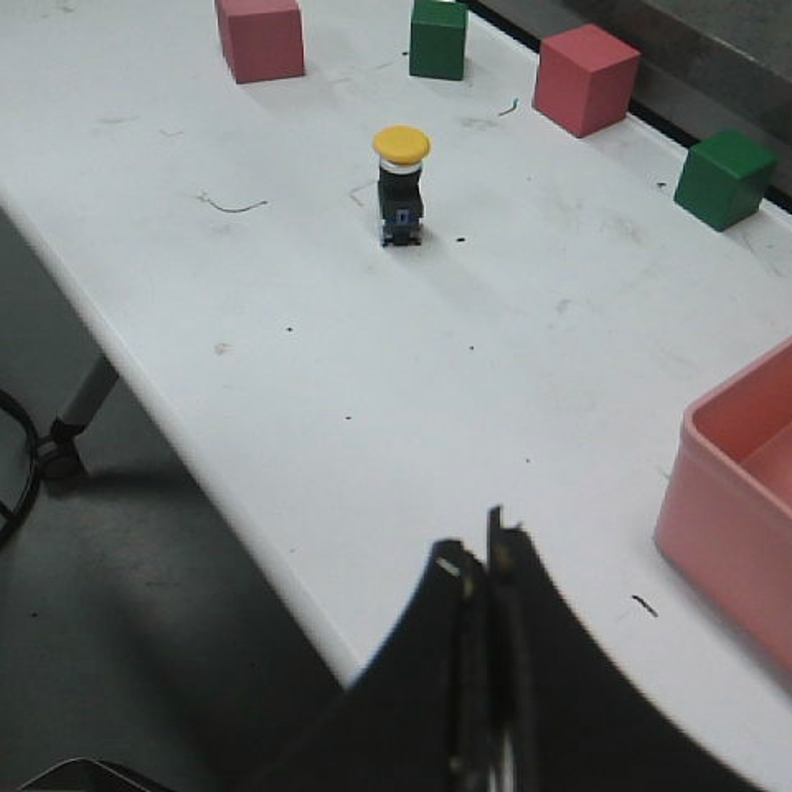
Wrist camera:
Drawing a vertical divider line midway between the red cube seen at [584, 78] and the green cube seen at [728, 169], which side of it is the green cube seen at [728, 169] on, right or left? Right.
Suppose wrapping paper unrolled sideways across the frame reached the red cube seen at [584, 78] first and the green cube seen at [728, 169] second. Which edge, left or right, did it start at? Left.
